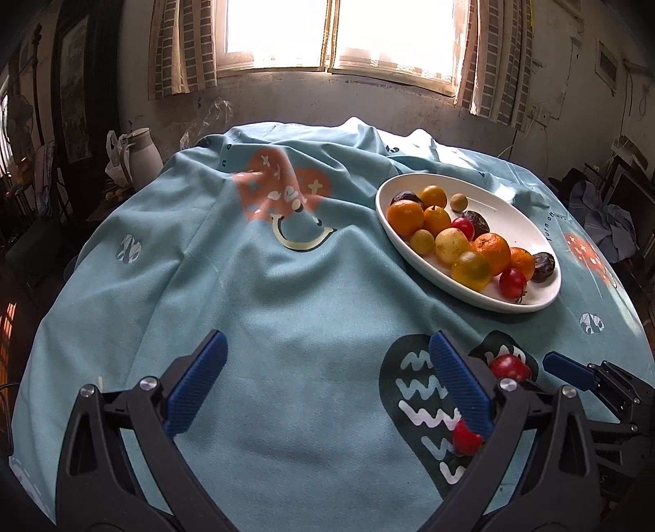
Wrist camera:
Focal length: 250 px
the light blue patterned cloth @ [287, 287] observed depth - 8.1 inches
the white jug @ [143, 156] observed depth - 24.6 inches
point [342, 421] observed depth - 5.4 inches
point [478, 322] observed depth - 7.2 inches
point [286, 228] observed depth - 10.4 inches
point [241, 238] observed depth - 8.6 inches
